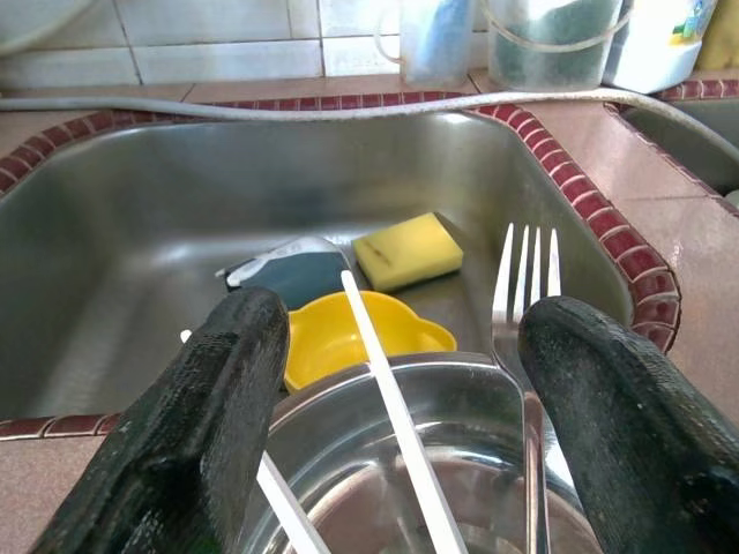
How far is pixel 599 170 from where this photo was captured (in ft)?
1.022

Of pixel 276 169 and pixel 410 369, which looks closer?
pixel 410 369

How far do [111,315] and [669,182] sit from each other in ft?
1.475

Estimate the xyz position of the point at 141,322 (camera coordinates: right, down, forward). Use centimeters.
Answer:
(-21.1, 4.4, 42.6)

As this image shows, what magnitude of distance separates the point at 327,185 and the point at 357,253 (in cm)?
7.4

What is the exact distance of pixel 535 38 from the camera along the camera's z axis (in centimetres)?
36.9

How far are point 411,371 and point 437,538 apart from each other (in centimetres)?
4.8

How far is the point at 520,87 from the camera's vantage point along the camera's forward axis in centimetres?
39.6

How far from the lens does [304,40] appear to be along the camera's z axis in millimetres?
463

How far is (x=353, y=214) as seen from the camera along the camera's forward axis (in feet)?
1.590

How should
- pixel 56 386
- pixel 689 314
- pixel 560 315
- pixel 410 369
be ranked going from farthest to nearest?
pixel 56 386, pixel 689 314, pixel 410 369, pixel 560 315

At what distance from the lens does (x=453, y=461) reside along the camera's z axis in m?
0.141

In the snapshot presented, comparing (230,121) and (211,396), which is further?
(230,121)

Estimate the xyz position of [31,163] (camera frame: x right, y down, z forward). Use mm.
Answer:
(-265, -87, 362)

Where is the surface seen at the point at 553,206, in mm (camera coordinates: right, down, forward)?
(123, -47, 316)

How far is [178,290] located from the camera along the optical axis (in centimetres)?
45.8

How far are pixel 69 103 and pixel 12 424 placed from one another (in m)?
0.347

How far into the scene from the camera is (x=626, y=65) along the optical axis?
1.346ft

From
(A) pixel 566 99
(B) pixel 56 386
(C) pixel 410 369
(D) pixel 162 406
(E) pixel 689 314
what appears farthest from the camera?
(A) pixel 566 99

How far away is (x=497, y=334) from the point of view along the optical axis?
156 mm

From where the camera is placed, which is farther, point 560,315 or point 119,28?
point 119,28

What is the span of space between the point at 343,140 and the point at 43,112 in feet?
0.889

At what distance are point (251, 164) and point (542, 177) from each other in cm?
26.3
